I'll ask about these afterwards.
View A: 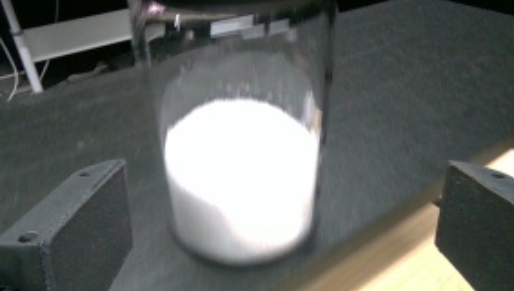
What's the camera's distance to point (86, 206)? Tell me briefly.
Looks like 7.8 cm.
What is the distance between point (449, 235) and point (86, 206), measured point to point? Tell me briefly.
Close to 8.6 cm.
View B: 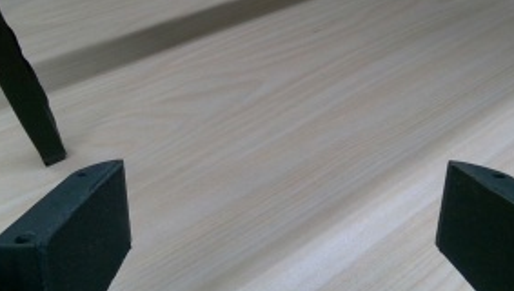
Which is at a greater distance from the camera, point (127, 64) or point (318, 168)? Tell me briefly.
Point (127, 64) is further away.
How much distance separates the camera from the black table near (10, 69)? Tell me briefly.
Close to 17.0 cm.
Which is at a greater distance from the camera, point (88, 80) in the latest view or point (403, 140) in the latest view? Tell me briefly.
That's point (88, 80) in the latest view.
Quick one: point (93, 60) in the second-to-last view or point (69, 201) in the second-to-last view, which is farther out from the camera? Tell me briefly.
That would be point (93, 60) in the second-to-last view.
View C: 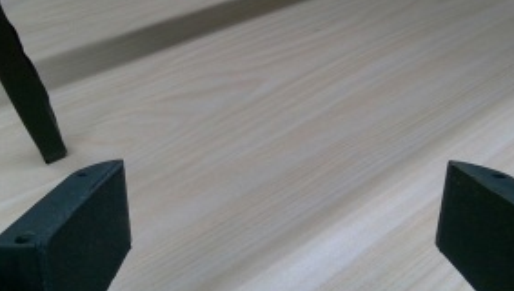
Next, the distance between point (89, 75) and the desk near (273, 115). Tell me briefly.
Best guess: 13.0 cm.
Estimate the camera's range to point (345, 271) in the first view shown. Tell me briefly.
Around 36.0 cm.
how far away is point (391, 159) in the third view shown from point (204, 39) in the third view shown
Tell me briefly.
Best guess: 16.6 cm.
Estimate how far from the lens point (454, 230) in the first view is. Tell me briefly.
9.6 cm, roughly.
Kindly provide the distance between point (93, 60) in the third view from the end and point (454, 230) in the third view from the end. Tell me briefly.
Approximately 222.4 cm.
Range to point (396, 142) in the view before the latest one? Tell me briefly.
22.6 cm or so.
